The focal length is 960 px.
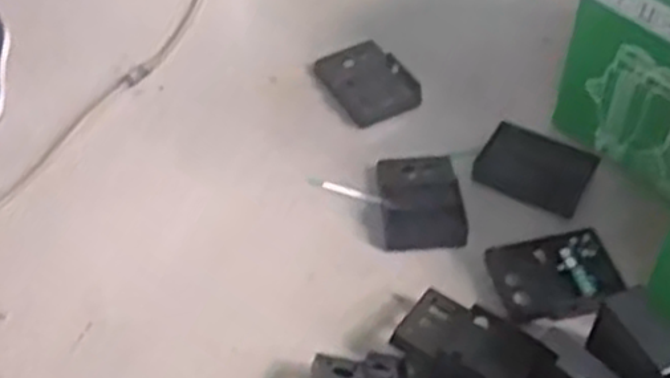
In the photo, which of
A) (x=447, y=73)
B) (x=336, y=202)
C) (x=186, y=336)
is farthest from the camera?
(x=447, y=73)

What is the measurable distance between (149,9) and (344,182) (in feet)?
1.189

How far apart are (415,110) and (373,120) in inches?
2.31

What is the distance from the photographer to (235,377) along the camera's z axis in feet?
3.010

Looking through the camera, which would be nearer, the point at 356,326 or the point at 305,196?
the point at 356,326

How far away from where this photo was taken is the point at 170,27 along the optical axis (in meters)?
1.227

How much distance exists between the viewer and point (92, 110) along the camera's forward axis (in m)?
1.134

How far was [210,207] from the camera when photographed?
1058mm

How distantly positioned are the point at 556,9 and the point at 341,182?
1.312 feet

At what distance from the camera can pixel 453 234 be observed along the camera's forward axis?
992 millimetres

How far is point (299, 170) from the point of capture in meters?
1.098

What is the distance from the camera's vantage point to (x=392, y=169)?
1.059 m

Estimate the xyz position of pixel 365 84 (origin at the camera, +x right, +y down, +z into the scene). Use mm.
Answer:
(37, -126, 1154)

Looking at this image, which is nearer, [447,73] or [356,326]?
[356,326]

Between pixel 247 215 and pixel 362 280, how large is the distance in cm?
15.4

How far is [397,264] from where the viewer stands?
3.269 ft

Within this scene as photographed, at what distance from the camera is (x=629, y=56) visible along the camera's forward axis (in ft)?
3.222

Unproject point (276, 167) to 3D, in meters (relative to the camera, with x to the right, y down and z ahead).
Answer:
(-0.067, -0.024, 1.104)

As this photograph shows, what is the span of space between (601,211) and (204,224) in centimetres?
43.5

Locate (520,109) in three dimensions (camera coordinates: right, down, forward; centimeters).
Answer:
(22.9, -9.8, 117.5)

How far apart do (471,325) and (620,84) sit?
311 millimetres

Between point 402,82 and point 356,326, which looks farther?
point 402,82

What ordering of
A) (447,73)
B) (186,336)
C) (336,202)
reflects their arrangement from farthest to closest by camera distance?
(447,73), (336,202), (186,336)
